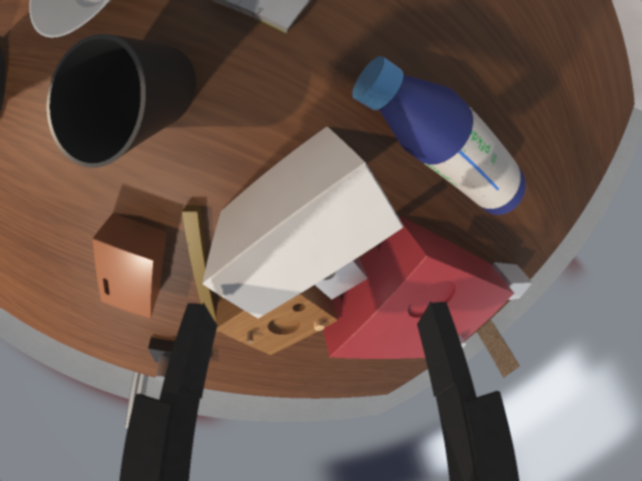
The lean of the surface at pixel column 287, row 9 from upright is 90°.
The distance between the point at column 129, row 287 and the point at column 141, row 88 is 6.4 inches.
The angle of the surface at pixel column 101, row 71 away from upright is 0°.
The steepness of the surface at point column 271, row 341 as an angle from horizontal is 0°.
